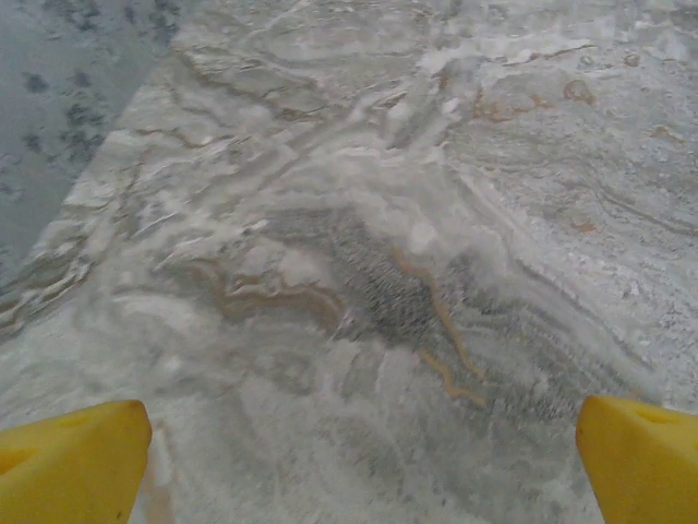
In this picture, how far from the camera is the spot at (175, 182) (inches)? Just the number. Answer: 8.4
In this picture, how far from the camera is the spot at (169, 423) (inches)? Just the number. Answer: 6.3
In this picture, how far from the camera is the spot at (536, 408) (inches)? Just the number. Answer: 5.8
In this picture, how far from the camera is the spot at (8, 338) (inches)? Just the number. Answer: 7.3
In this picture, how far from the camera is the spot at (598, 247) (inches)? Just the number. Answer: 6.7
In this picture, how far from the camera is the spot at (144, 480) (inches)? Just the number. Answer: 6.0
